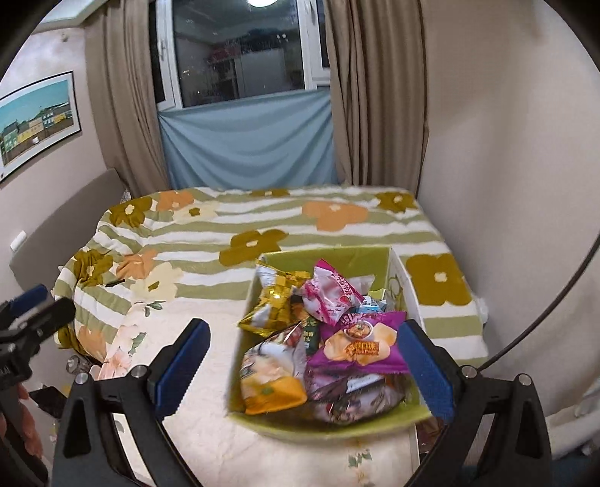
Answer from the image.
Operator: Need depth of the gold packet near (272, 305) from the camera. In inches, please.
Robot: 11.8 in
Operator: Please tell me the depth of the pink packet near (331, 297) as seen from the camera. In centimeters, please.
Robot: 32.0 cm
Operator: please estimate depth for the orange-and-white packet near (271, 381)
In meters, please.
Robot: 0.214 m
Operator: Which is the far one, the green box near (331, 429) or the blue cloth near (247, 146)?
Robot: the blue cloth
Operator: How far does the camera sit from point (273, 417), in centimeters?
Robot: 22.8 cm
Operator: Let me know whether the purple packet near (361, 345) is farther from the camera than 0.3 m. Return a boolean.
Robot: false
